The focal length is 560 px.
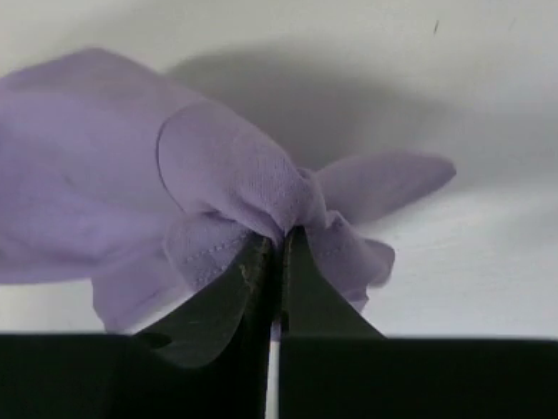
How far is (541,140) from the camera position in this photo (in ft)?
1.232

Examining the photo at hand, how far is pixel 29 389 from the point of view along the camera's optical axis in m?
0.034

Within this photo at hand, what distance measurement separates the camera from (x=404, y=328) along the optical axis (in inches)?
17.29

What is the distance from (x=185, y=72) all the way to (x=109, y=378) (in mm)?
496

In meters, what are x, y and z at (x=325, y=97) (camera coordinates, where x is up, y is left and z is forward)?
(0.090, -0.038, 0.445)

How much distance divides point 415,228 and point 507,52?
144 millimetres

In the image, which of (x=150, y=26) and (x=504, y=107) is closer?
(x=504, y=107)

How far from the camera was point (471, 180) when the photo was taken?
1.315 ft

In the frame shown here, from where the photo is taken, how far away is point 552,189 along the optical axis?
376 millimetres

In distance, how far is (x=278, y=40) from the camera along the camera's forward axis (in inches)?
18.03

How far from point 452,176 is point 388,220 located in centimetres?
6.1

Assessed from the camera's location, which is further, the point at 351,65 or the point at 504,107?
the point at 351,65

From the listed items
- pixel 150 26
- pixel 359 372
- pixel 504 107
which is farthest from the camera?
pixel 150 26

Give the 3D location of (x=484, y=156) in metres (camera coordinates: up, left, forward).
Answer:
(0.038, -0.147, 0.395)

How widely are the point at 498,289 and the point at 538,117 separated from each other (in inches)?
4.93

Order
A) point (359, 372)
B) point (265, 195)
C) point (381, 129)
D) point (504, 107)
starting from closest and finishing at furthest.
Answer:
point (359, 372), point (265, 195), point (504, 107), point (381, 129)

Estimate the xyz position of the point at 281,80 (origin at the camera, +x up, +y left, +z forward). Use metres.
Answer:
(0.107, -0.002, 0.462)

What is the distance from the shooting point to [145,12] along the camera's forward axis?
518 mm

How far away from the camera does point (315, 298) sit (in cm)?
9.6

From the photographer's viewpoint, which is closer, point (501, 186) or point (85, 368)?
point (85, 368)

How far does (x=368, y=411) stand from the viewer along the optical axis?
3.2 centimetres

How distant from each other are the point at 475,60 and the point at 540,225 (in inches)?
4.89

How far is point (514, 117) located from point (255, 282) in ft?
1.093
